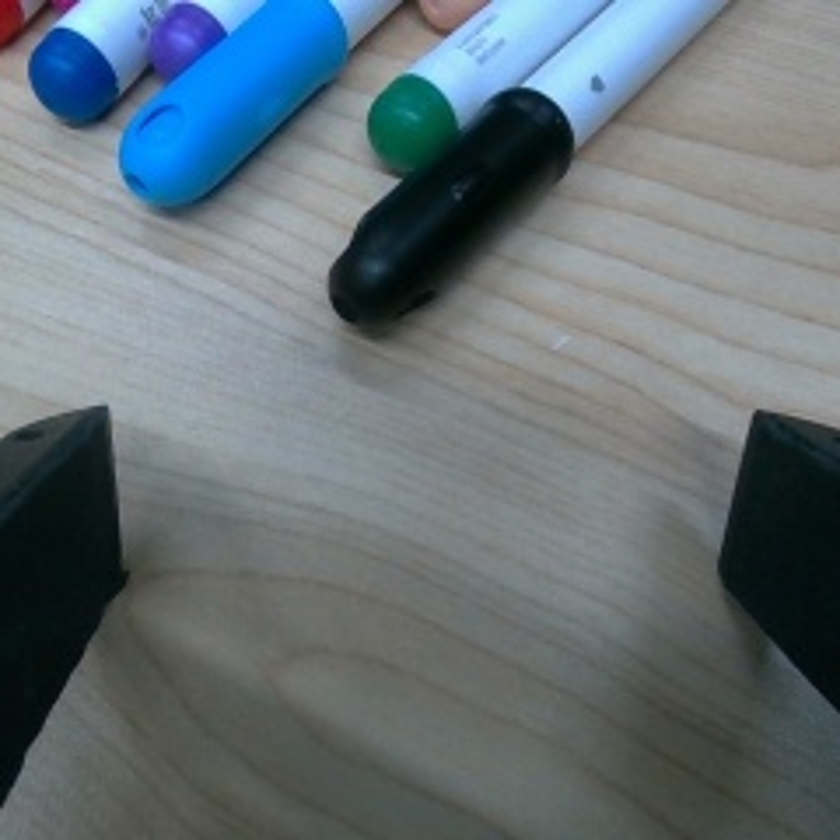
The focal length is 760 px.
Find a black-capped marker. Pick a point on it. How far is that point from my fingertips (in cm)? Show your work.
Where the fingertips would meet: pixel (405, 463), depth ≈ 11.2 cm
Black-capped marker: pixel (414, 236), depth ≈ 10.8 cm
Forward = object depth − fingertip depth = 10.8 − 11.2 = -0.4 cm
Right of the fingertips ≈ 0.1 cm
Down from the fingertips ≈ -3.2 cm
Straight-line distance = √(forward² + right² + down²) = √((-0.4)² + 0.1² + (-3.2)²) = 3.2 cm
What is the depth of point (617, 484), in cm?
10.6
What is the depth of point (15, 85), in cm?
14.5
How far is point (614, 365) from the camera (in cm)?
11.5
